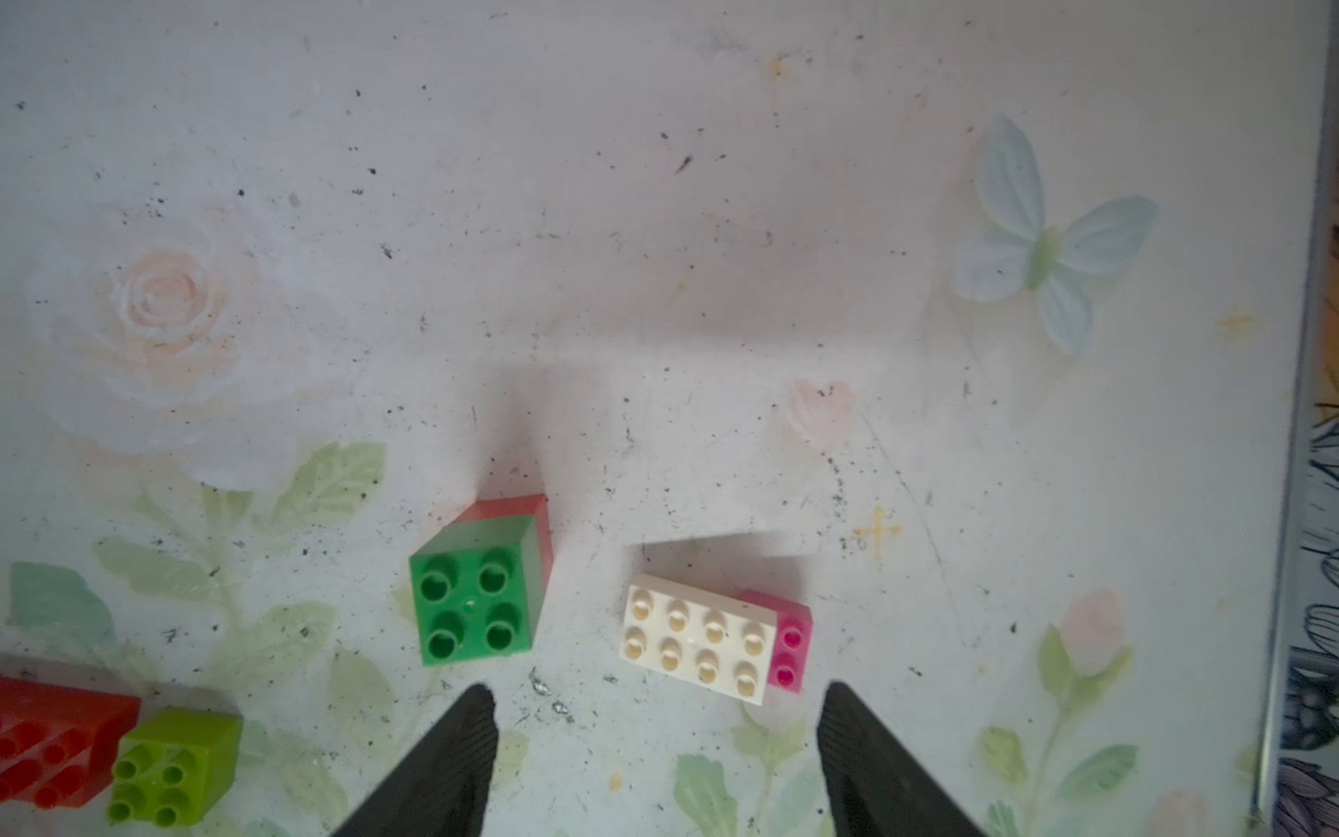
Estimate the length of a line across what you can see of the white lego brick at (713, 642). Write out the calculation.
True size ≈ 6.4 cm
Edge pixels: (624, 618), (770, 658)
Size in the image = √((770 - 624)² + (658 - 618)²) = 151 px
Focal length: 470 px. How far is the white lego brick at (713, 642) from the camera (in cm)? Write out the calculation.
Depth = focal length × true size / size in the image = 470 × 6.4 / 151 = 19.9 cm
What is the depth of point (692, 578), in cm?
23.0
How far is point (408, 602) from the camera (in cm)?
21.3
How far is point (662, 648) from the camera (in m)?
0.204
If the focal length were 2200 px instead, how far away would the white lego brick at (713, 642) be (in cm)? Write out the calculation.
Depth = focal length × true size / size in the image = 2200 × 6.4 / 151 = 93.2 cm
